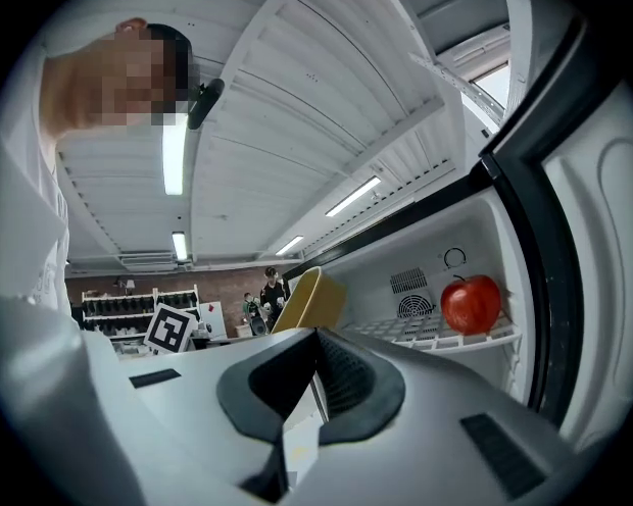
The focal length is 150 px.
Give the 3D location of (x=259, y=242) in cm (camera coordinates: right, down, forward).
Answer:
(-153.7, -28.7, 403.8)

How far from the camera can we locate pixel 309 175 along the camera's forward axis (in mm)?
2288

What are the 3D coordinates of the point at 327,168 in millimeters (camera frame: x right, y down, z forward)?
(167, -1319, 2228)

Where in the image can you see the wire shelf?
[439,336]

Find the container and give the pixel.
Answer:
[308,299]

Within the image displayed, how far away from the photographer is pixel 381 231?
0.604ft

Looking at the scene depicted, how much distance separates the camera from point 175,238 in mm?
2013

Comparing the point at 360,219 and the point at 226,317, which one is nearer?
the point at 226,317

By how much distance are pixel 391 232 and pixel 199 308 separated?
4.294 meters

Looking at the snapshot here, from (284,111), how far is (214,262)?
385.6 cm

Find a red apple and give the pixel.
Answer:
(472,303)

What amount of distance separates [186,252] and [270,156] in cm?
248.2

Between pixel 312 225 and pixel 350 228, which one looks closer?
pixel 312 225

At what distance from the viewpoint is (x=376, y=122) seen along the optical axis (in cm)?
154.6

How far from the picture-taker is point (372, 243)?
19.5 cm

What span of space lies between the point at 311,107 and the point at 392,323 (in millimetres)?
1925

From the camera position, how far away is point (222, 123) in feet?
3.649

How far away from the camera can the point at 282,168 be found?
1.985 m

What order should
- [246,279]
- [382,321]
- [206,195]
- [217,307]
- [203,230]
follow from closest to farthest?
1. [382,321]
2. [206,195]
3. [203,230]
4. [217,307]
5. [246,279]

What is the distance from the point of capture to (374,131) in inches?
65.77
